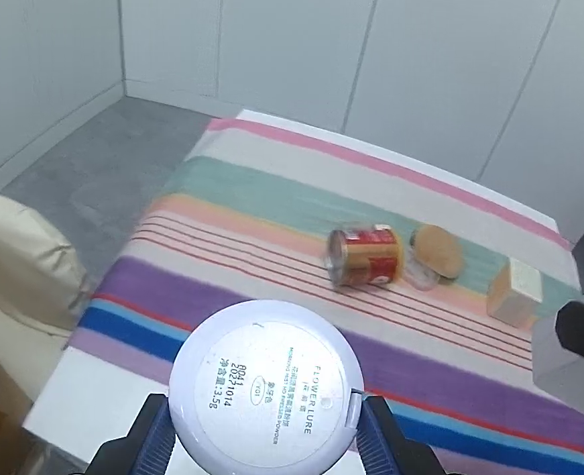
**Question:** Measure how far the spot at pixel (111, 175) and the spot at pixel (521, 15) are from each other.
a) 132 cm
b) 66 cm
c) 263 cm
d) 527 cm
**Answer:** a

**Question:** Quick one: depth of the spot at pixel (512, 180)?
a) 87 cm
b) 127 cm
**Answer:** b

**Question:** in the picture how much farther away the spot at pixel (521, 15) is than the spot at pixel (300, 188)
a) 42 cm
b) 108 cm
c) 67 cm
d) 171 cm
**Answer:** a

